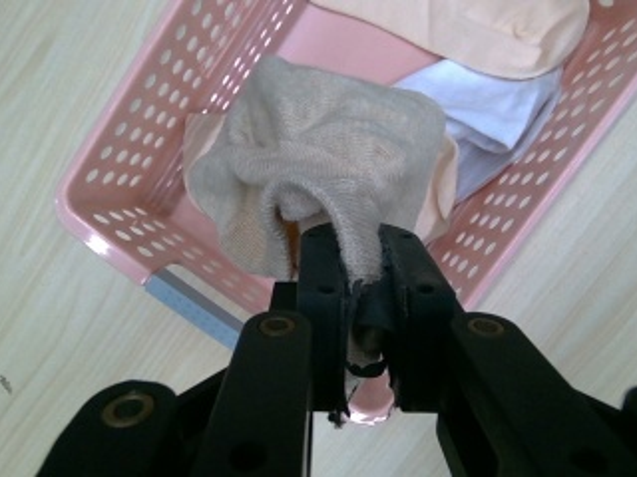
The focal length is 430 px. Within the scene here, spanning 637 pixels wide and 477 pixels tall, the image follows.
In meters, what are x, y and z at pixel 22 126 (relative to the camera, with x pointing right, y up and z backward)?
(-0.209, 0.080, -0.304)

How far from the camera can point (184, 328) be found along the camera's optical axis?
12.38 inches

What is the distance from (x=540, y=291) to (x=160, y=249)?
0.838ft

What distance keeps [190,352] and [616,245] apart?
31.1 cm

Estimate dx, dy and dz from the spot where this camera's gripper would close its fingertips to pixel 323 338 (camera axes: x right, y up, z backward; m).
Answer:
(-0.009, -0.011, 0.035)

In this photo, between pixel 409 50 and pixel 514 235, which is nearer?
pixel 514 235

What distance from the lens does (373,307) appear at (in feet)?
0.28

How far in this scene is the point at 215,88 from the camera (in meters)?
0.29

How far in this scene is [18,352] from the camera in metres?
0.32

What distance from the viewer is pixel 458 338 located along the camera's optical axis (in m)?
0.07

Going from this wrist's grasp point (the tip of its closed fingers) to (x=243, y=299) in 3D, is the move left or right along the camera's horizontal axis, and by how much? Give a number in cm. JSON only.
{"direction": "left", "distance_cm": 5.5}

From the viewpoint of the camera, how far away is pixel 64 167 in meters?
0.30

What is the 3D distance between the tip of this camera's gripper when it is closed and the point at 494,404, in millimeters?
60

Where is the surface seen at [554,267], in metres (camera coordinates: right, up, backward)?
(0.165, -0.020, -0.300)

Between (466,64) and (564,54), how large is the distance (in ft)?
0.19

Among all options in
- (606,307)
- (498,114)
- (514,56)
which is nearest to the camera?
(498,114)

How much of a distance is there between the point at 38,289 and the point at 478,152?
0.32m

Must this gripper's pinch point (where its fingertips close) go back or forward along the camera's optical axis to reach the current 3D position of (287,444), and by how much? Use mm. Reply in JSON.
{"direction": "back", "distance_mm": 65}

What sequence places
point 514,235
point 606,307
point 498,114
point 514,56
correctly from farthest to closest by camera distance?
point 606,307 → point 514,56 → point 498,114 → point 514,235

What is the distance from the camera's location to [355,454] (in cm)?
32.0

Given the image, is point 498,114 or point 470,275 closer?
point 470,275

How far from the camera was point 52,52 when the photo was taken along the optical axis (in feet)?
0.97

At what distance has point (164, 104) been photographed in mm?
254

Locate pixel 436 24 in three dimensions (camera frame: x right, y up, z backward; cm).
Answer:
(7.7, 13.9, -28.0)

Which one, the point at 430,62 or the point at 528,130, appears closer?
the point at 528,130

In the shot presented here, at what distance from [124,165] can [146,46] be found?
0.242 feet

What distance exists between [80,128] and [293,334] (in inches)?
11.78
